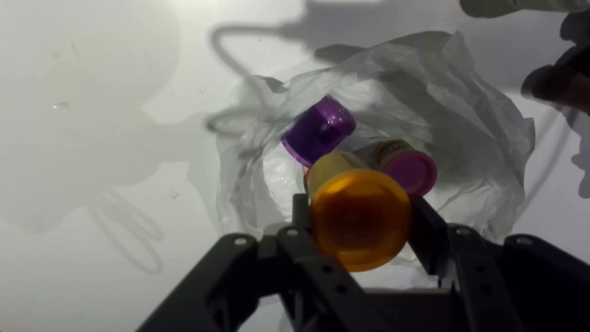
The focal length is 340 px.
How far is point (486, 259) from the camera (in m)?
0.10
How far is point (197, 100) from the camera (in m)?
0.32
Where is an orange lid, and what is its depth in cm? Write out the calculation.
Location: (360, 221)
Edge pixels: (324, 183), (399, 251)
Apparent size = √((399 − 324)² + (251 − 183)²) = 101 px
Real size ≈ 4.7 cm
Depth = focal length × real size / apparent size = 340 × 4.7 / 101 = 15.8 cm
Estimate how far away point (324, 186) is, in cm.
14.8
